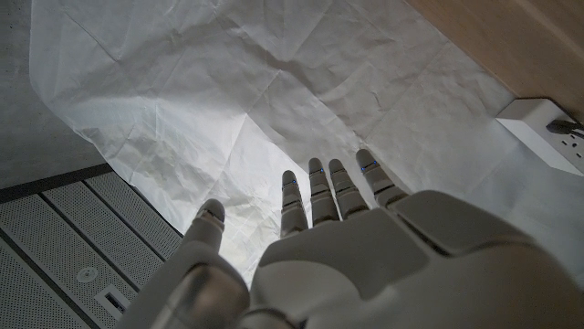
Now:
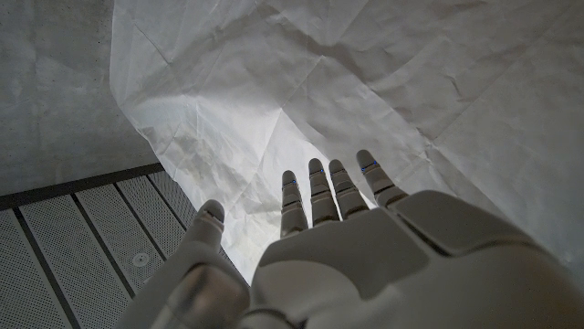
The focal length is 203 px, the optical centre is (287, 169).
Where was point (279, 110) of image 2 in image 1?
[245, 115]
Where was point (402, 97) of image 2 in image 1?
[342, 106]
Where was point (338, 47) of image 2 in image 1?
[293, 64]
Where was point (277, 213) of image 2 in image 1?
[246, 206]
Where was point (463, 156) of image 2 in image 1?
[383, 150]
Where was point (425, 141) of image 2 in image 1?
[359, 140]
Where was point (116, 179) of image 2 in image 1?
[43, 188]
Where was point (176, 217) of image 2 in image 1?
[126, 223]
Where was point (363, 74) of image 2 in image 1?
[313, 87]
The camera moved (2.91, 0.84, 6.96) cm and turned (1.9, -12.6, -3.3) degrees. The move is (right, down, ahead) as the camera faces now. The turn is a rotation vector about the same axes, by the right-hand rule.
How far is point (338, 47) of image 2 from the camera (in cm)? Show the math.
Same point in image 1: (293, 64)
Lens distortion: small, but non-square pixels can throw off triangulation
Depth ≈ 37.0 cm
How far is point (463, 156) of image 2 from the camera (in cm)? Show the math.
Same point in image 1: (383, 150)
Lens distortion: small
Without the rotation = (383, 150) rotated by (-1.9, 12.6, 3.3) degrees = (446, 162)
Disparity in x = 446 − 463 = -17 px
Pixels from centre = 446 − 287 = 159 px
Depth = (focal length × move right − pixels from centre × move ahead) ÷ disparity = (203 × 2.91 − 159 × 6.96) ÷ (-17) = (590.73 − 1106.64) ÷ (-17) = -515.91 ÷ (-17) = 30.3 cm
